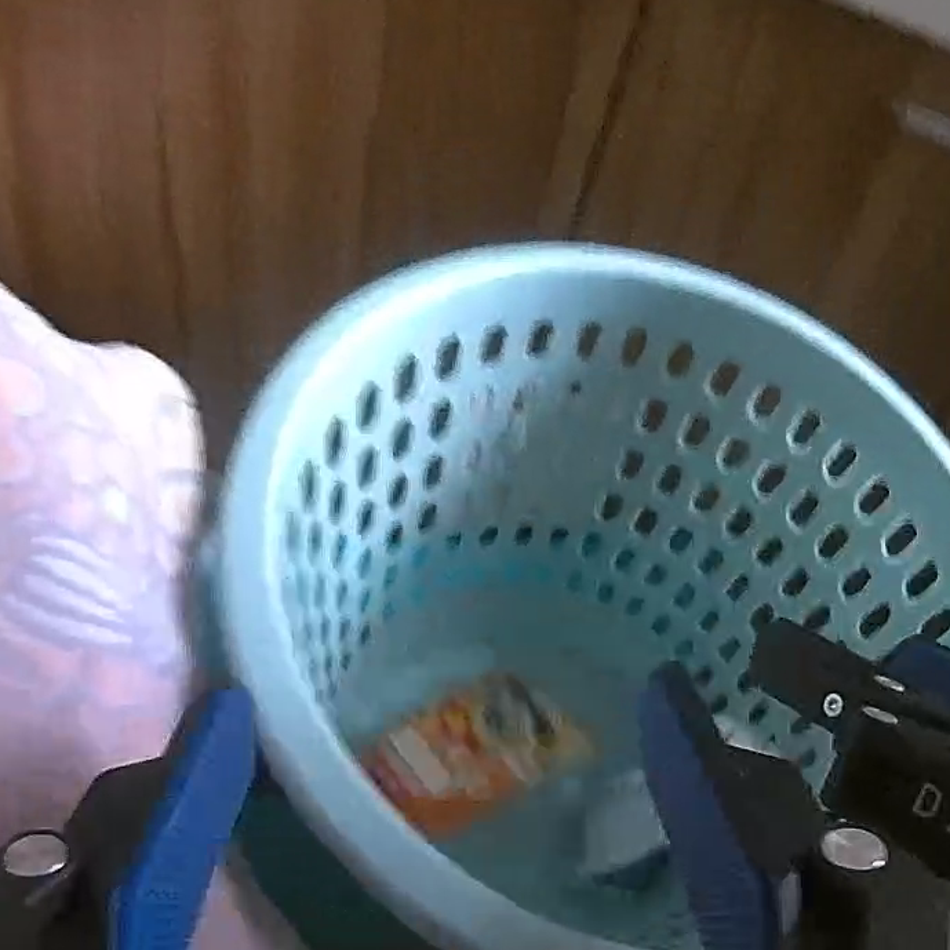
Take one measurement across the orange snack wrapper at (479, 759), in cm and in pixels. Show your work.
Physical size ≈ 6.6 cm
Opposite edges: (441, 692), (505, 804)
Size in the image = √((505 - 441)² + (804 - 692)²) = 129 px
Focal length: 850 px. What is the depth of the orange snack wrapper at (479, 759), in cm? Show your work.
Distance from the camera = focal length · physical size / size in the image = 850 · 6.6 / 129 = 43.5 cm
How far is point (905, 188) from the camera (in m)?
0.354
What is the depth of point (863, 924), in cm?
6.3
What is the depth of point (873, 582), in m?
0.313
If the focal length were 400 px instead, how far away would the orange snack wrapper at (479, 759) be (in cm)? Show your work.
Distance from the camera = focal length · physical size / size in the image = 400 · 6.6 / 129 = 20.5 cm
